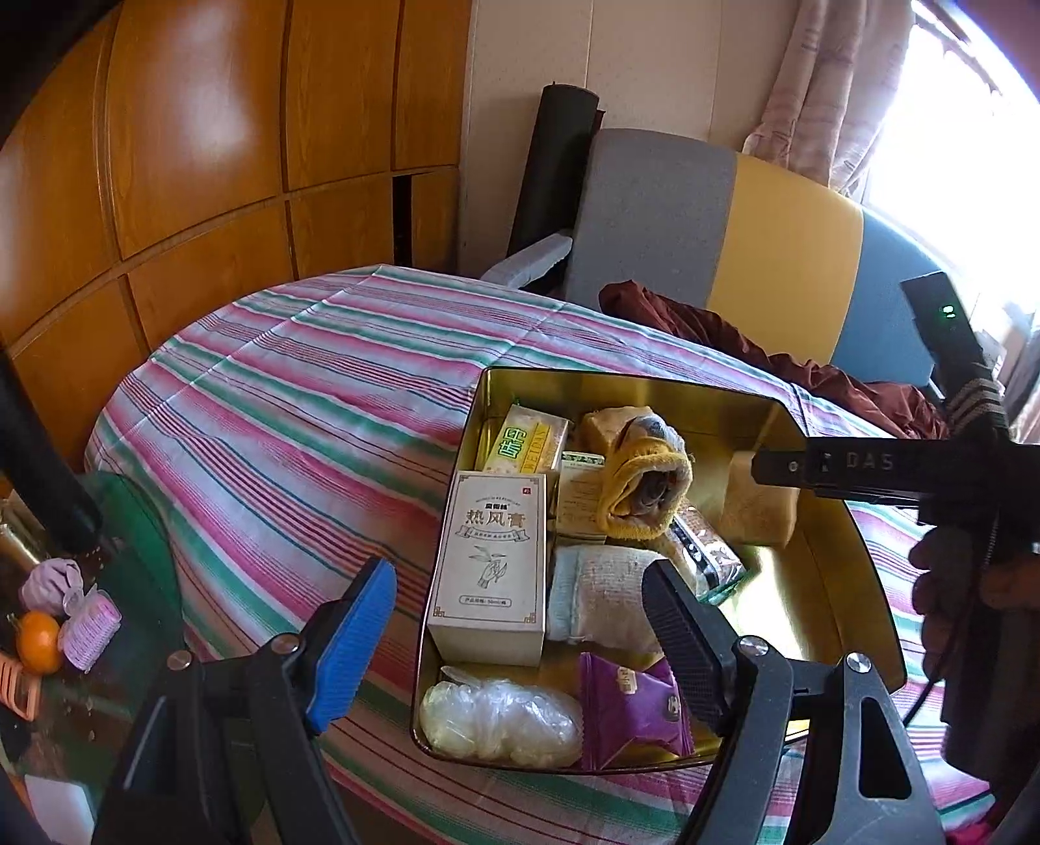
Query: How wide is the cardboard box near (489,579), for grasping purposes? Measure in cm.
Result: 5.1 cm
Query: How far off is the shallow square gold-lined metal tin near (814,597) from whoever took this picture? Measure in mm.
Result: 222 mm
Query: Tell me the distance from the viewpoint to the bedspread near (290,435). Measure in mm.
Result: 315 mm
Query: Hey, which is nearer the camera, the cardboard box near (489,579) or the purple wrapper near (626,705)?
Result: The purple wrapper
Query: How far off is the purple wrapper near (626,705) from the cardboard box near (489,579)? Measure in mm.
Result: 85 mm
